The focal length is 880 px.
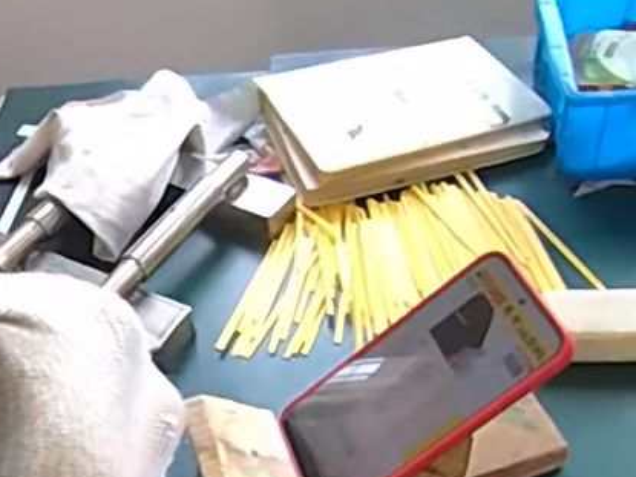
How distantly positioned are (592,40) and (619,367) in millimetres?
277

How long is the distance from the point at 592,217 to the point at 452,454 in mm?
280

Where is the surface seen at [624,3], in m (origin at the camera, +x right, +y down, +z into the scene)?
(0.264, -0.202, 0.769)

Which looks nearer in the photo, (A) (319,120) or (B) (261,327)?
(B) (261,327)

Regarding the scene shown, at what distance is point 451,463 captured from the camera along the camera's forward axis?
466 millimetres

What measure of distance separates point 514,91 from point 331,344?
29.0cm

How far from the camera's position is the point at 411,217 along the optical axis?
666 mm

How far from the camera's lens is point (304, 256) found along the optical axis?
0.64 metres

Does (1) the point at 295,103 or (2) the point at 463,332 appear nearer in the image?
(2) the point at 463,332

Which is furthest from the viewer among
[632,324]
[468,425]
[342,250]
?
[342,250]

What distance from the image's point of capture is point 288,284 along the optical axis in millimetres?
619

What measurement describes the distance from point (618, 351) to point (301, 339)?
20.3 cm

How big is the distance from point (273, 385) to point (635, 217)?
0.31 meters

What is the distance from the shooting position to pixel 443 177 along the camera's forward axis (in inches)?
27.23

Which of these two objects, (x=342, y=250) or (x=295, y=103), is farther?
(x=295, y=103)

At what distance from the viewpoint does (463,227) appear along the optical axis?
2.151 ft

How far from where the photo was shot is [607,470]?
511 mm

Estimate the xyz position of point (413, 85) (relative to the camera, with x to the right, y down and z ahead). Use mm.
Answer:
(78, -127, 733)

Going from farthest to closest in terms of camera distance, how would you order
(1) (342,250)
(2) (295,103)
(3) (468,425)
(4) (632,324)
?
(2) (295,103) → (1) (342,250) → (4) (632,324) → (3) (468,425)

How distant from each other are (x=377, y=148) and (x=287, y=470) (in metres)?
0.30

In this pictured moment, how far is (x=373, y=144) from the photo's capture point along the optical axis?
691 millimetres

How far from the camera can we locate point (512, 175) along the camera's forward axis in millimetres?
714

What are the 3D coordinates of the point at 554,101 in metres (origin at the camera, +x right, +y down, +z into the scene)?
(0.191, -0.110, 0.719)
